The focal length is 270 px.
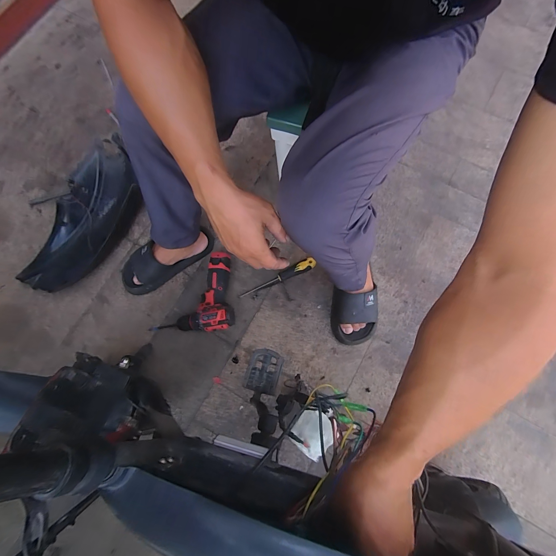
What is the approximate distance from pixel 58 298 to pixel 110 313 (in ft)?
0.489

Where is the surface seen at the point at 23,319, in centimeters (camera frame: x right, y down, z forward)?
(-66.9, 11.0, 71.3)

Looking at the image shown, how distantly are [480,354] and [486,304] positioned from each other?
0.037 meters

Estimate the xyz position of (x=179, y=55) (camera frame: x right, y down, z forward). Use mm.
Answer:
(-103, -233, 284)

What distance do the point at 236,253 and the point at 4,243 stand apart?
810 millimetres

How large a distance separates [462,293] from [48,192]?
1.028 metres

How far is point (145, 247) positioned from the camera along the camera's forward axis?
696mm

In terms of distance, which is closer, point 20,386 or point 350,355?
point 20,386

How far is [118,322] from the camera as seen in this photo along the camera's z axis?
0.715 meters

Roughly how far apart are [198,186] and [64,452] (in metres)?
0.281

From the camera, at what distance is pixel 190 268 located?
29.52 inches

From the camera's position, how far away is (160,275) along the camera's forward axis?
27.92 inches

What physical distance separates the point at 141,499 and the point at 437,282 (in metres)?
0.757

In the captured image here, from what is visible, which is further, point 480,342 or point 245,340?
point 245,340

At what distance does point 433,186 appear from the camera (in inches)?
31.31

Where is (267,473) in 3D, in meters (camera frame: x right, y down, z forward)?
(-0.012, 0.239, 0.333)

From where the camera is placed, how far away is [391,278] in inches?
29.11

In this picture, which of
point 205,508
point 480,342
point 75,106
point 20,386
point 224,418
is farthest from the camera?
point 75,106

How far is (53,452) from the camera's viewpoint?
21.5 centimetres

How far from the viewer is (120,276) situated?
28.99 inches

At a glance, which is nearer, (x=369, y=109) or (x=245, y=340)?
(x=369, y=109)

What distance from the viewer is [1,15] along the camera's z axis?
2.894ft

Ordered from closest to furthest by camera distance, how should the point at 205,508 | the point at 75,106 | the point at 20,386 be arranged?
the point at 205,508 < the point at 20,386 < the point at 75,106
